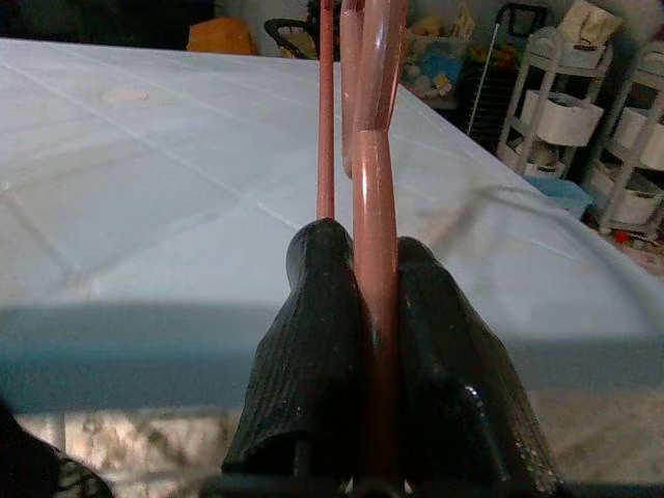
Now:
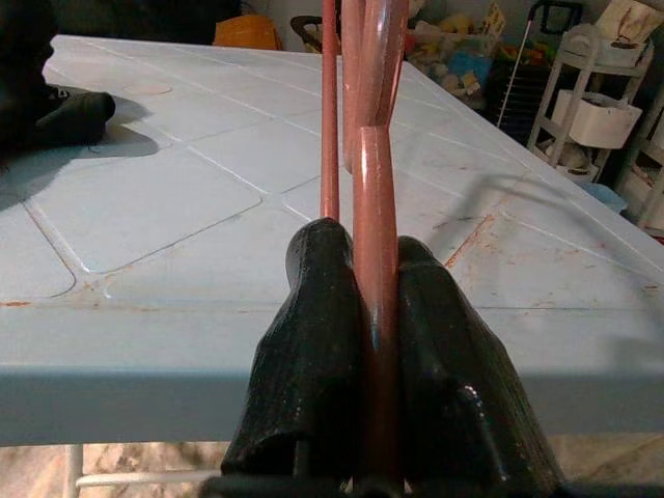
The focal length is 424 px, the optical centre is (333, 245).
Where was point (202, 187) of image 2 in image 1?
[181, 189]
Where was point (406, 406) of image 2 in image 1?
on the gripper
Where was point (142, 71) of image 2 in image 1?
[117, 77]
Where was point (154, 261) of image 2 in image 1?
[138, 257]
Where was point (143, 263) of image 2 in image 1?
[129, 258]
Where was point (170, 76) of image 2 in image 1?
[145, 82]
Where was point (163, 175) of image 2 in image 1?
[143, 179]
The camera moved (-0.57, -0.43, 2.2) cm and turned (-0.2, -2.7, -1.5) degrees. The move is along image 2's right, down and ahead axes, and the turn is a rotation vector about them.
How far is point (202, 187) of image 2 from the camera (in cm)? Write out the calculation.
In image 1: (181, 189)
Lens distortion: small
Without the rotation = (181, 189) rotated by (0.2, 2.7, 1.5) degrees = (205, 185)
Disparity in x = 205 − 202 = 3 px, too small to triangulate
Depth ≈ 24.9 cm
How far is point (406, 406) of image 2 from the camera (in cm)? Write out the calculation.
In image 1: it moves with the camera, so can't triangulate
Depth ≈ 6.3 cm
